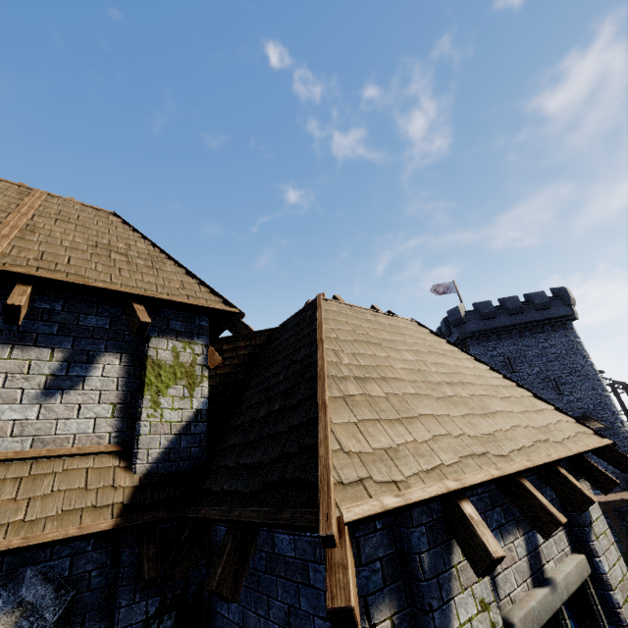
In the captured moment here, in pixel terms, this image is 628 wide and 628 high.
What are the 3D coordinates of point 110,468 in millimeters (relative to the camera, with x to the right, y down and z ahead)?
(-2652, 2013, 4090)

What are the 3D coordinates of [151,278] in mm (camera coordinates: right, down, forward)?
(-2816, -621, 5445)

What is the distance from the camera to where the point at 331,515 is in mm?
1959

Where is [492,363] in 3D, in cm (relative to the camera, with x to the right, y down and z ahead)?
(1664, 463, 2934)

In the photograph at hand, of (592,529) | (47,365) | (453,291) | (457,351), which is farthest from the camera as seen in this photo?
(453,291)

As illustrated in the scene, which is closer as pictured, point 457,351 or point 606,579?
point 606,579

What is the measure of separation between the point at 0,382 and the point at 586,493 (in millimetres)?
7558

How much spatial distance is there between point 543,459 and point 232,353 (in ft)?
17.9

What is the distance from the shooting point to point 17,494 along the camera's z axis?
3.43 metres

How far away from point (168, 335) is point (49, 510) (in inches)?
100

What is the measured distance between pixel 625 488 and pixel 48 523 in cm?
3574

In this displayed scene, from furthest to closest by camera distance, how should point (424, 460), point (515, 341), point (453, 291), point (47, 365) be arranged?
point (453, 291)
point (515, 341)
point (47, 365)
point (424, 460)

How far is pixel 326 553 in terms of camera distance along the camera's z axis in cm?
188

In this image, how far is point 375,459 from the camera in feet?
8.72

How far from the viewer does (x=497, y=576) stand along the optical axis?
11.1 ft

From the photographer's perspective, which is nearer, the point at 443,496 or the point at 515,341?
the point at 443,496

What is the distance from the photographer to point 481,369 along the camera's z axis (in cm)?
662

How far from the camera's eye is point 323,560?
2.69m

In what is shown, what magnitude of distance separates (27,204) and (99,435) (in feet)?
15.0

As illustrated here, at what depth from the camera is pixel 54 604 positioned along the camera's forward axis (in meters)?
3.35

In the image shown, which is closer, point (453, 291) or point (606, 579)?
point (606, 579)

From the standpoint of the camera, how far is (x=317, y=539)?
9.15 feet

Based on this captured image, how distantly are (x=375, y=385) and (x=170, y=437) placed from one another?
10.1 ft
